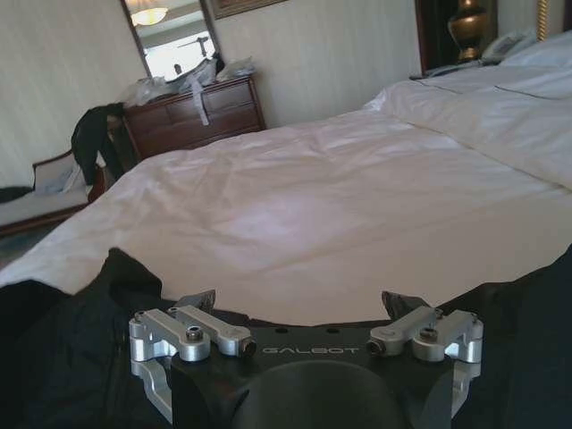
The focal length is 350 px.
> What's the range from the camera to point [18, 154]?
The depth is 350.2cm.
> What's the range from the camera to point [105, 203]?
The depth is 107.7cm.
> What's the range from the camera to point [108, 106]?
The depth is 281.4cm.
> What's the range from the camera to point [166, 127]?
The depth is 300.1cm.
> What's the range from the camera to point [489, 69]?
The depth is 128.7cm.
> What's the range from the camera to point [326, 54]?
The depth is 329.3cm.
